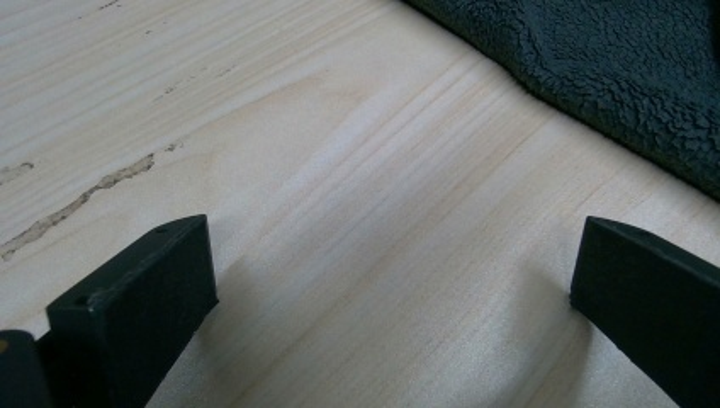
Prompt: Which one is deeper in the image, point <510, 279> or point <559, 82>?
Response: point <559, 82>

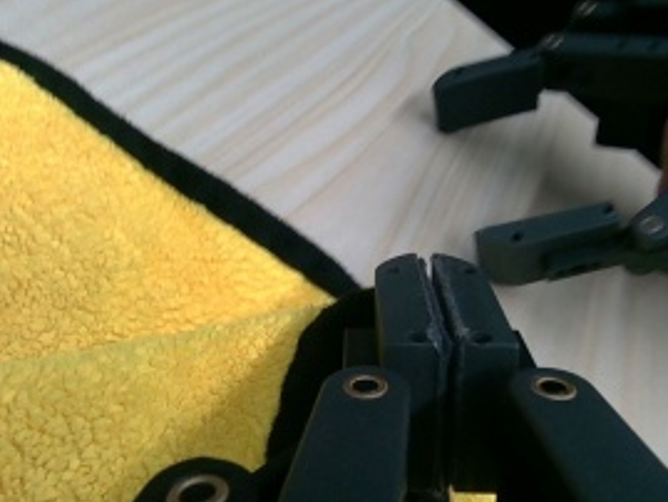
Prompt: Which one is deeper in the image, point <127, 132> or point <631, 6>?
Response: point <631, 6>

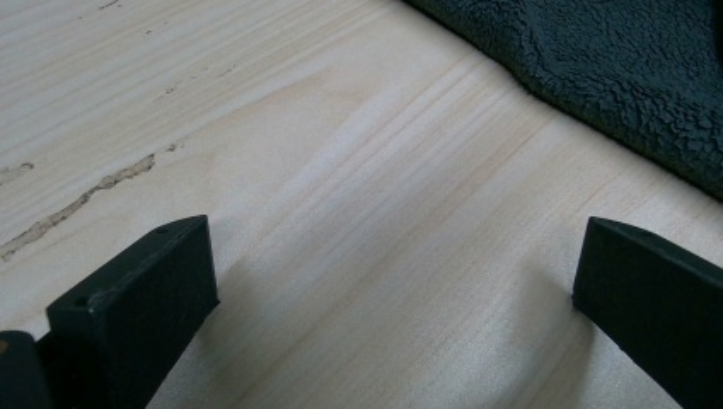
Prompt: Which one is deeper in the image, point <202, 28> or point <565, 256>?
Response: point <202, 28>

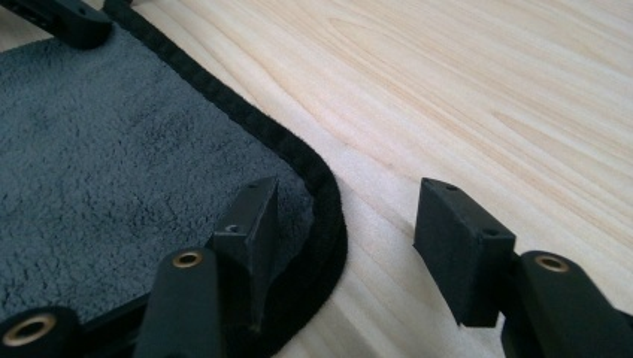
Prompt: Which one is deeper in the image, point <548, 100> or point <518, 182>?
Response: point <548, 100>

